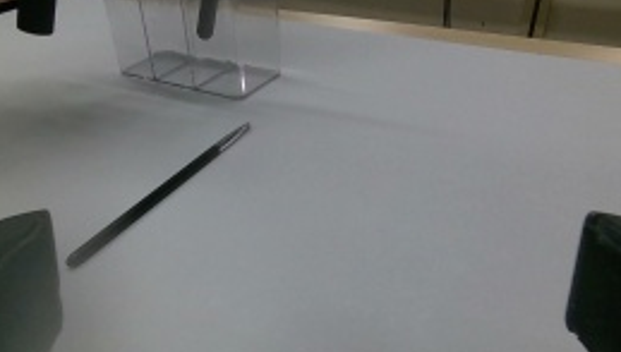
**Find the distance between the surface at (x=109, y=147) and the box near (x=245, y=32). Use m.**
Estimated: 0.120 meters.

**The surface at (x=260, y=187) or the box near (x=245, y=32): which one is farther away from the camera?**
The box near (x=245, y=32) is the more distant one.

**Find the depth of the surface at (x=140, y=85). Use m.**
About 0.404 meters from the camera.

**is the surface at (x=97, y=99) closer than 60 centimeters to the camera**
Yes.

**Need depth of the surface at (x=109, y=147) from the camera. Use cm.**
Approximately 32.1 centimeters.

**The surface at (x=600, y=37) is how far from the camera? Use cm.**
Approximately 143.2 centimeters.

